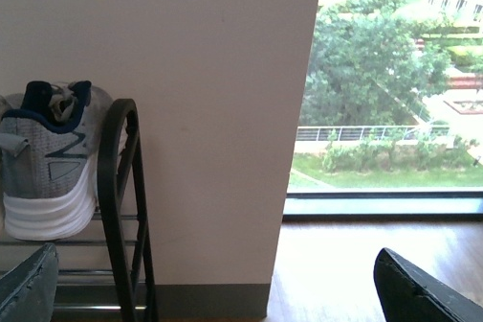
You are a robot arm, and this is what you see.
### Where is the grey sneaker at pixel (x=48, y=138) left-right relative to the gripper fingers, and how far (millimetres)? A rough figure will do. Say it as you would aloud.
One hundred twenty-two millimetres to the left.

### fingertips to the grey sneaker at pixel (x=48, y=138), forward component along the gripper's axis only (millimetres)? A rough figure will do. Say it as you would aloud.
Two hundred nine millimetres.

